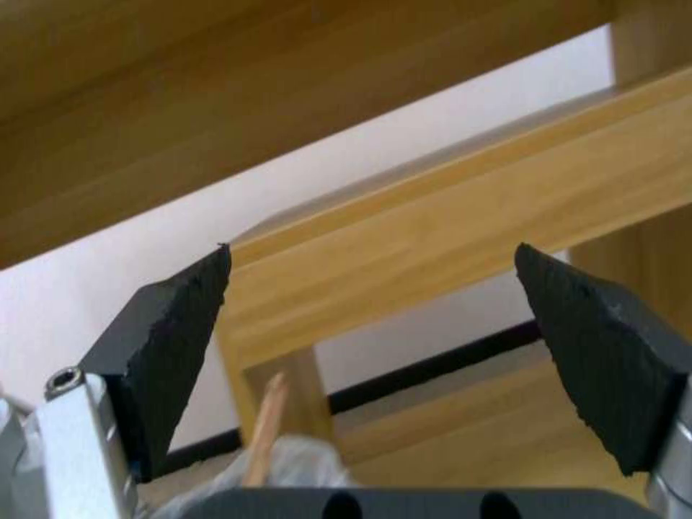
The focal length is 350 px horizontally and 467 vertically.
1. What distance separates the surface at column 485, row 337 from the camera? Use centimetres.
about 97.9 cm
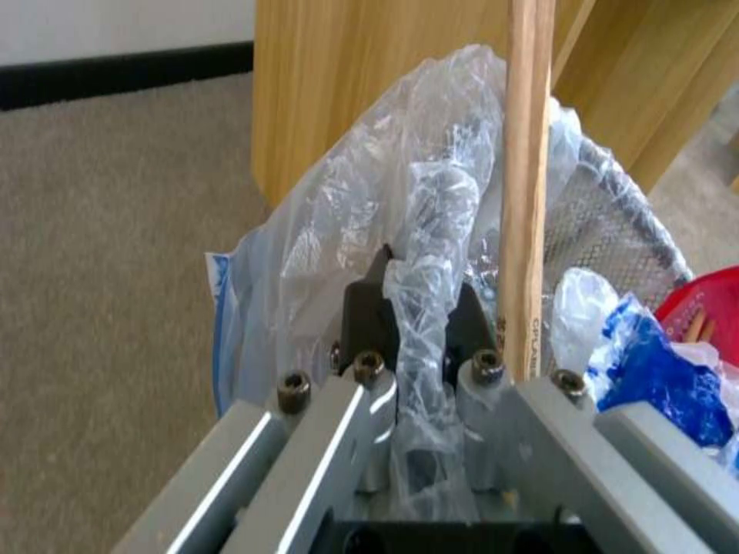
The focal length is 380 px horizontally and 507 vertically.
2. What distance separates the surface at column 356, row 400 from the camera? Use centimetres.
about 8.5 cm
